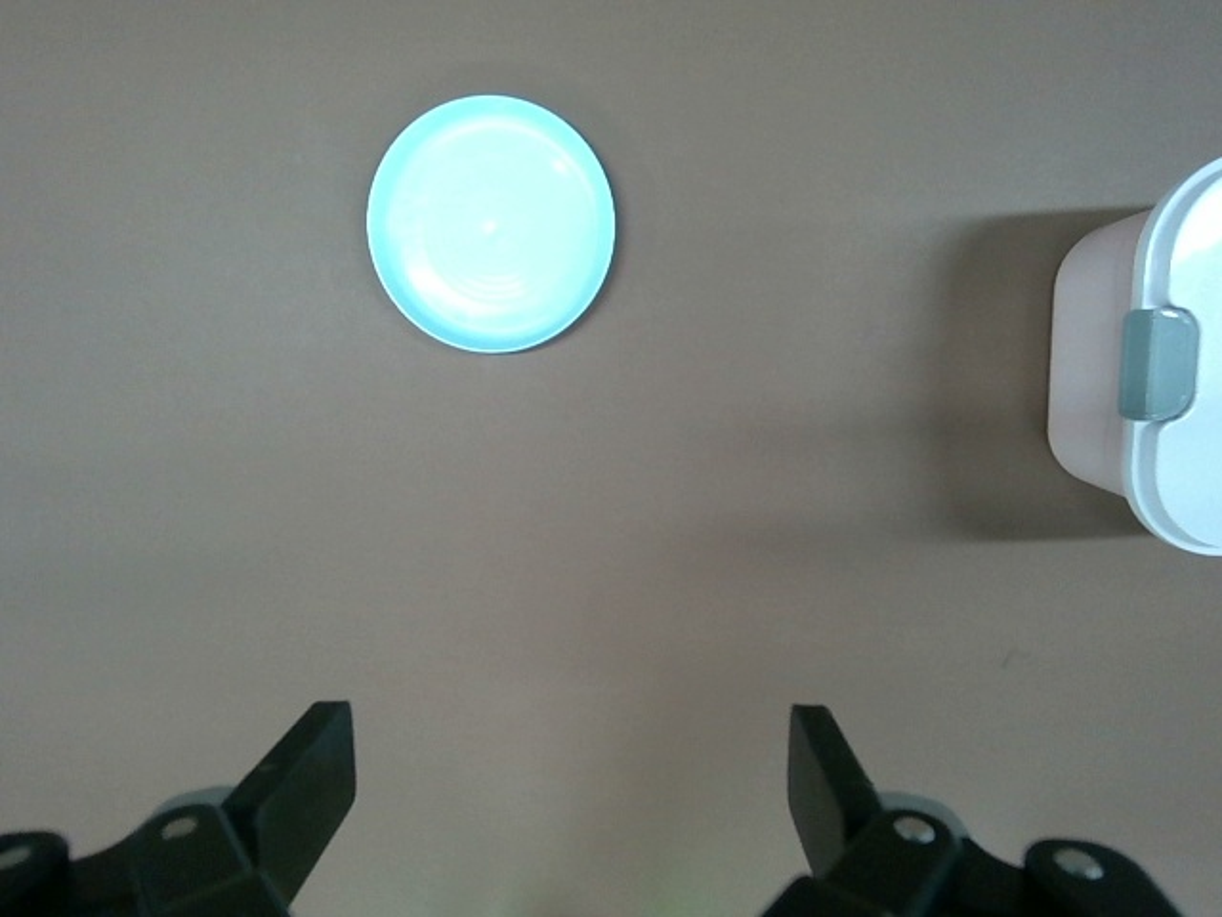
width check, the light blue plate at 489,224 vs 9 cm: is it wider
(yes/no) Yes.
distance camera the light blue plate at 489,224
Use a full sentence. The camera sees the light blue plate at 489,224 at a depth of 22.0 in.
